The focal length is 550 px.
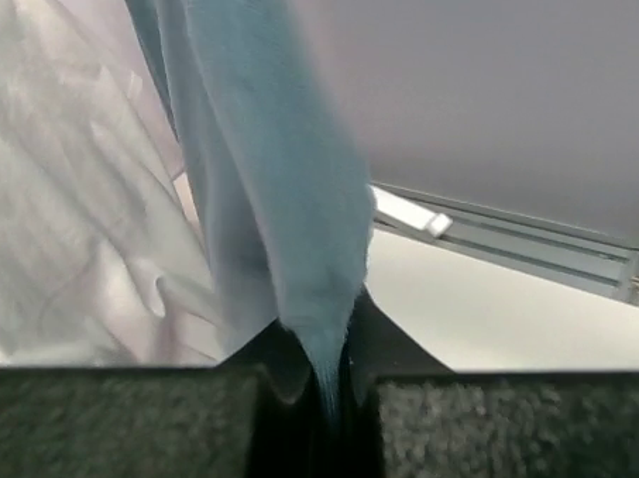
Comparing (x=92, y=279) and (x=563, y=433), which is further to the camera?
(x=92, y=279)

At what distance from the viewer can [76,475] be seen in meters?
0.033

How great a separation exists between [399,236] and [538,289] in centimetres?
16.4

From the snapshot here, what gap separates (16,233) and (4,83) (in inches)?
5.11

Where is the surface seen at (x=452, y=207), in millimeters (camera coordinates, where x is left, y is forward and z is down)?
(-157, 646, -37)

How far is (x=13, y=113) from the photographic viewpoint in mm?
420

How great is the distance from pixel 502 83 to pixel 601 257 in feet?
0.645

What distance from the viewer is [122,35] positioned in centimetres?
75.7

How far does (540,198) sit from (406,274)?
173 millimetres

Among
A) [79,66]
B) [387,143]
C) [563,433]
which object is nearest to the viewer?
[563,433]

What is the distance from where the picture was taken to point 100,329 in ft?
1.361

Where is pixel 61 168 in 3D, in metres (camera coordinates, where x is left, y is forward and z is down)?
(0.203, 0.438, -0.056)

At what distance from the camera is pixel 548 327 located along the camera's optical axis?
18.80 inches

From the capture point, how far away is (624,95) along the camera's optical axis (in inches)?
17.80

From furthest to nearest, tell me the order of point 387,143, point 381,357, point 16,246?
point 387,143 → point 16,246 → point 381,357

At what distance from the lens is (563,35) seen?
44.5 centimetres

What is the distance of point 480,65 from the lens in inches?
20.47

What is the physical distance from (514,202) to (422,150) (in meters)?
0.123

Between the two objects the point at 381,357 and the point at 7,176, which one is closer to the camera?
the point at 381,357

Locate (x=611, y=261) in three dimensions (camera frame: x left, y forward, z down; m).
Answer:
(-0.284, 0.524, 0.022)

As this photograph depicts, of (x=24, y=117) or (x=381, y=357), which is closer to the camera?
(x=381, y=357)

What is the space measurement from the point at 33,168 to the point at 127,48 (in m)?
0.418

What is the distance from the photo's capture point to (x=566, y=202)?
1.877 ft
